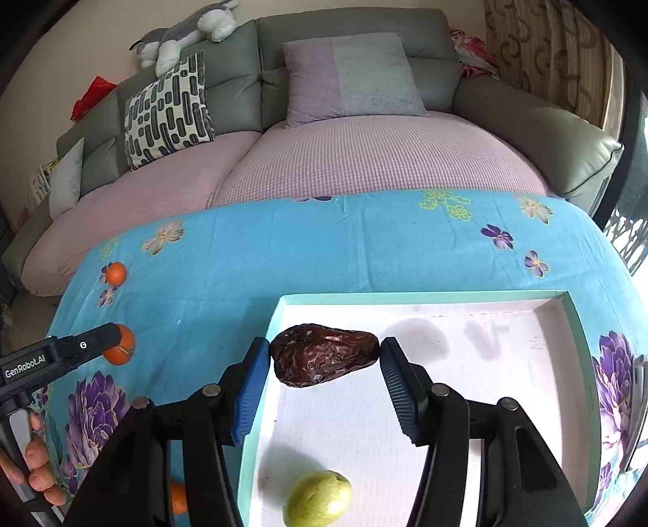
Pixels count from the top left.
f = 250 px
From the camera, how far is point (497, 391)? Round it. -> 15 cm
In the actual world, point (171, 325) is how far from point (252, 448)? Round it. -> 18 cm
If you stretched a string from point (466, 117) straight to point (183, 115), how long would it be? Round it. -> 96 cm
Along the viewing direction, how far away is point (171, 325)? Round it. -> 24 cm
